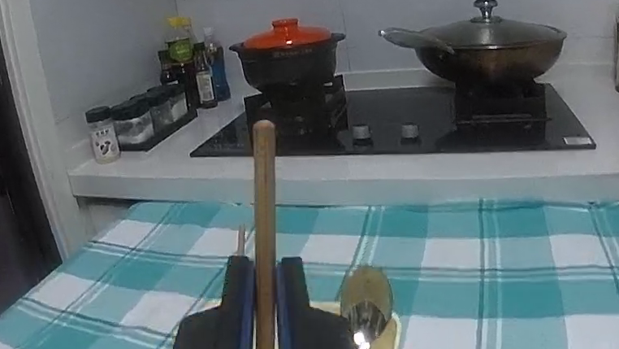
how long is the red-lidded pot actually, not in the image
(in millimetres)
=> 207
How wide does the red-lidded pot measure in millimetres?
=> 146
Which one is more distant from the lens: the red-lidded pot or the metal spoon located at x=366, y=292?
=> red-lidded pot
